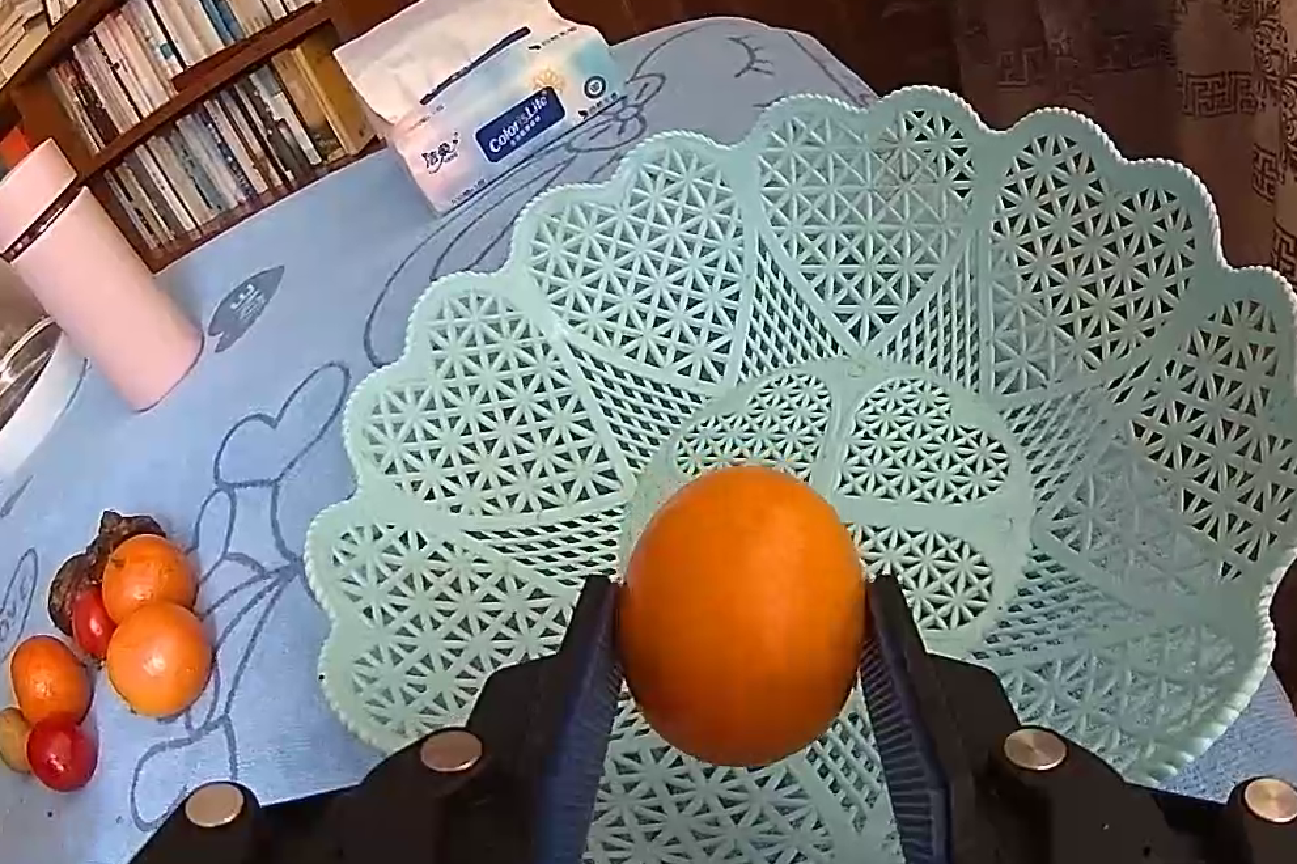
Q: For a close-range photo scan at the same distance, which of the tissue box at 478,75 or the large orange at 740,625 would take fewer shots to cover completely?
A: the large orange
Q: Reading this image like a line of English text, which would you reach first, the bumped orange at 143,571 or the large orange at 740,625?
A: the bumped orange
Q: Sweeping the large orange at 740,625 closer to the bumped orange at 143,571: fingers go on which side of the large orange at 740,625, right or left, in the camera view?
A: right
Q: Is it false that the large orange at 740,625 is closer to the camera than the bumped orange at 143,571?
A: no
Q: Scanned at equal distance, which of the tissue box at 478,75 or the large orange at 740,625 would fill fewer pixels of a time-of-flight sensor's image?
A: the large orange
